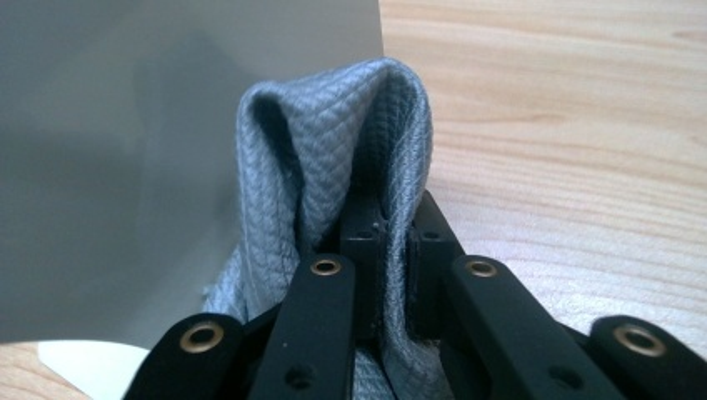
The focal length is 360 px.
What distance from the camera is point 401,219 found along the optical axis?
0.283 ft

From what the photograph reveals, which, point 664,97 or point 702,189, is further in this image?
point 664,97

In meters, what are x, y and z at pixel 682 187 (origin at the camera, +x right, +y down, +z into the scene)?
(0.114, -0.004, 0.125)

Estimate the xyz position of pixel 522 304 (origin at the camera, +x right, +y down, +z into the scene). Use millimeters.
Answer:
(29, 18, 61)

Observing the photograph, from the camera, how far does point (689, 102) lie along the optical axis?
0.14m

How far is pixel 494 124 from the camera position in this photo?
0.499 feet

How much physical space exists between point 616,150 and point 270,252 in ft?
0.43

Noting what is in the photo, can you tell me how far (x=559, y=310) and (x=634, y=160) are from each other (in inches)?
2.66

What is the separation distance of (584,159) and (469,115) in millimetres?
47

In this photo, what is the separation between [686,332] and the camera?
0.10 meters

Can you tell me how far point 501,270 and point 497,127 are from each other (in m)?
0.10

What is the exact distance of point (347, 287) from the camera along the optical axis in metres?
0.07

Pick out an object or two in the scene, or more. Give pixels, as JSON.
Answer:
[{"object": "folded grey quilted cloth", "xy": [334, 150]}]

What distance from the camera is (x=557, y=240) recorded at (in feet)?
0.40

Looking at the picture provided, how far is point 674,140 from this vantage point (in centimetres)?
13.5

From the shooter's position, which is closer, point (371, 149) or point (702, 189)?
point (371, 149)

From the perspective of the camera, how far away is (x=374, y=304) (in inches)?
3.15

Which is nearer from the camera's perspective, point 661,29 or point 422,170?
point 422,170
